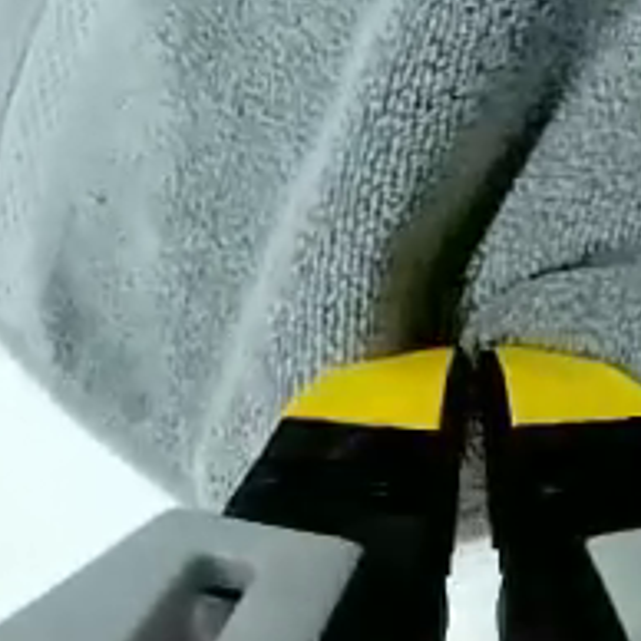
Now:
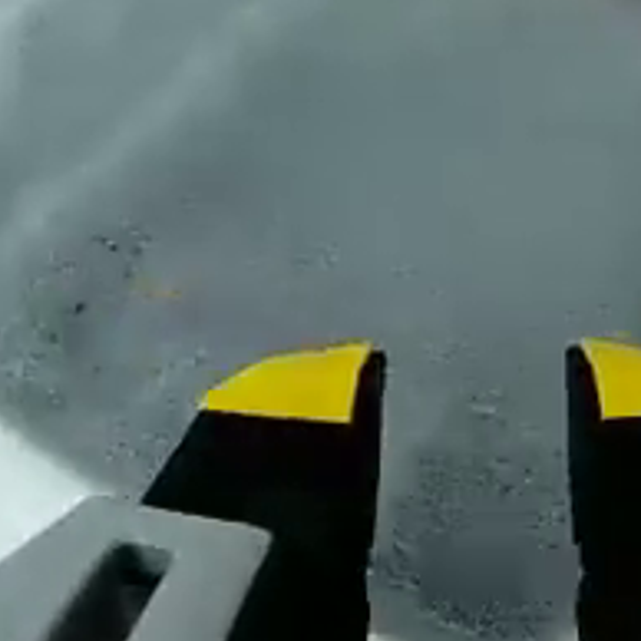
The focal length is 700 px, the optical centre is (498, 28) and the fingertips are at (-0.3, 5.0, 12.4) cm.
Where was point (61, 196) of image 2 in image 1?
[296, 213]
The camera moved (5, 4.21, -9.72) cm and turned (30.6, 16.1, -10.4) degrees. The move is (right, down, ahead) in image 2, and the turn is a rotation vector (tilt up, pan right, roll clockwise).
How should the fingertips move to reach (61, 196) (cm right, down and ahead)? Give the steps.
In image 1: (296, 213)
Lens distortion: large, but it has little effect on this depth
Corrected for the turn = (296, 213) rotated by (-30.6, -16.1, 10.4) degrees = (-185, 734)
Parallax in y = 734 - 196 = 538 px
Pixels from centre = 734 - 28 = 706 px
Depth = (focal length * move down - pixels from centre * move ahead) / parallax = (700 * 4.21 - 706 * (-9.72)) / 538 = (2947 - (-6862.32)) / 538 = 9809.32 / 538 = 18.2 cm
Right of the camera: about -13.6 cm
Down from the camera: about 5.2 cm
Offset = (right, down, depth) - fingertips = (-13.6, 5.2, 18.2) - (-0.3, 5.0, 12.4) = (-13.3, 0.2, 5.8) cm
Would closing now pinch that exact spot? no
